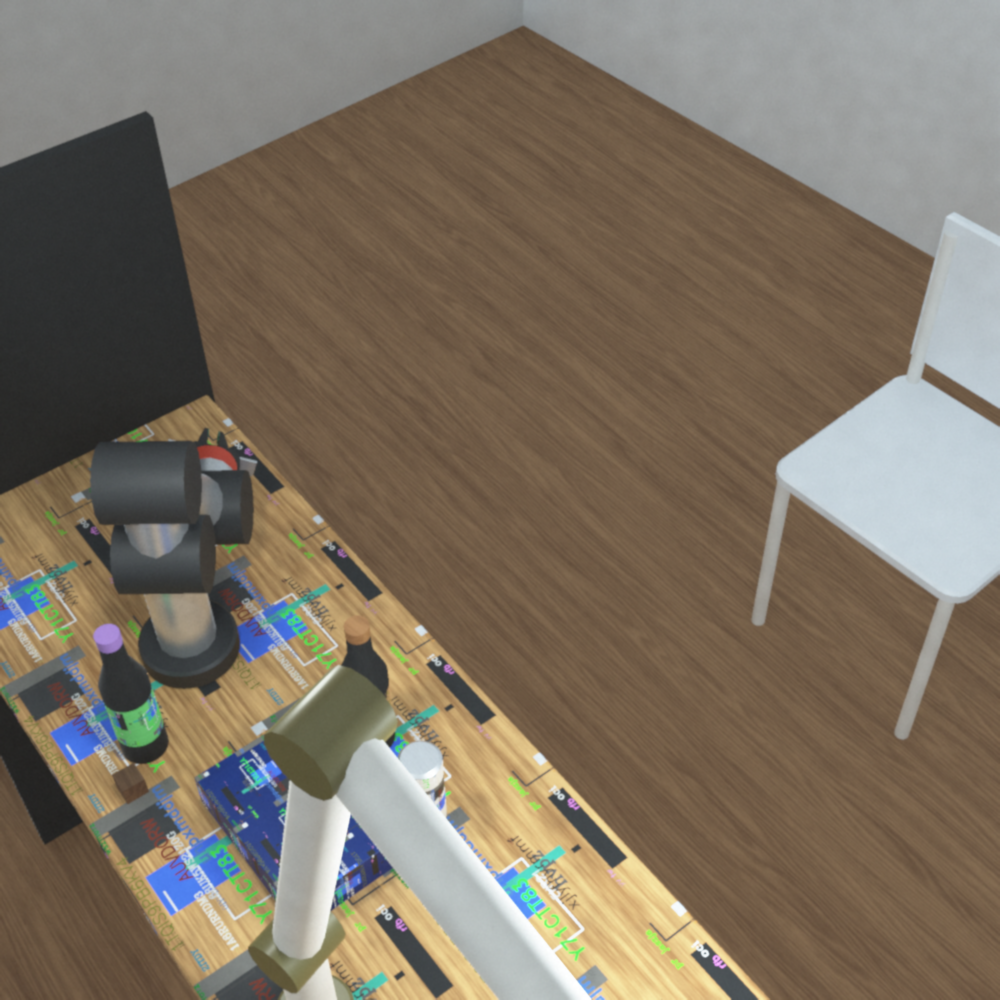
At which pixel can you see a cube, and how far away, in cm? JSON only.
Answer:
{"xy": [130, 783], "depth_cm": 176.6}

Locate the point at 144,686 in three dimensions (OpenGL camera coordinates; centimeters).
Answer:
(-42.9, -22.5, -173.0)

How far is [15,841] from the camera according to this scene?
271.6cm

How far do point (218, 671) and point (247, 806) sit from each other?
241 millimetres

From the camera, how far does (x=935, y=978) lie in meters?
2.510

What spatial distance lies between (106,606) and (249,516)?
25.3 cm

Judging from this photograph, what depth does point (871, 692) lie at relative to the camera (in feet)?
9.586

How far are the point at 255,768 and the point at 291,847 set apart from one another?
57.1 centimetres

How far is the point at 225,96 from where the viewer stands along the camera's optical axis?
4.097m

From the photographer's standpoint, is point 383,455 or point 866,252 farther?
point 866,252

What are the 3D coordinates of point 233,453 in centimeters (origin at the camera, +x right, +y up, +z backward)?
(-37.5, 6.5, -201.8)

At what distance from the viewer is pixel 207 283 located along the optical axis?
151.48 inches

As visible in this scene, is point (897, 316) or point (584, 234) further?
point (584, 234)

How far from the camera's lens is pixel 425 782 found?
1.654 meters

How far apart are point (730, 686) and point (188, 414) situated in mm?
1286

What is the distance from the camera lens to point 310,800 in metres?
1.095

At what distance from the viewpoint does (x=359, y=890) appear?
1.694 m

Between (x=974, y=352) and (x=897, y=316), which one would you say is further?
(x=897, y=316)
